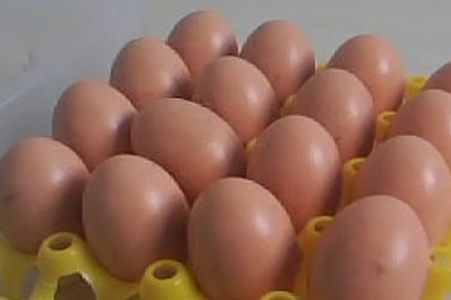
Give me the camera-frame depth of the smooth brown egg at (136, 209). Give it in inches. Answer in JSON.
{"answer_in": 13.5}
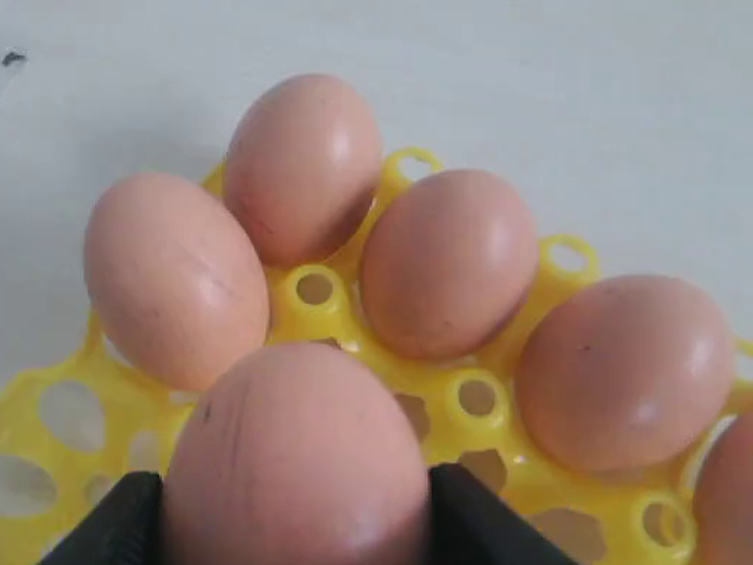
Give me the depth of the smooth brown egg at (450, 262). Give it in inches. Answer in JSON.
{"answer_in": 6.3}
